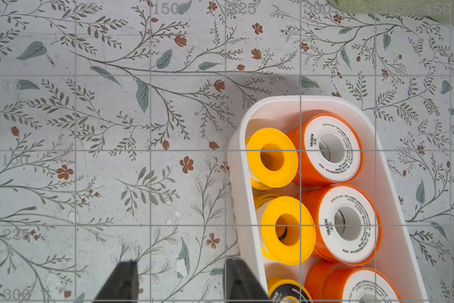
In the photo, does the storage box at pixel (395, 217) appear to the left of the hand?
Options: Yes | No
No
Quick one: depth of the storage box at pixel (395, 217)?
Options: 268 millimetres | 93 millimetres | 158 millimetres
268 millimetres
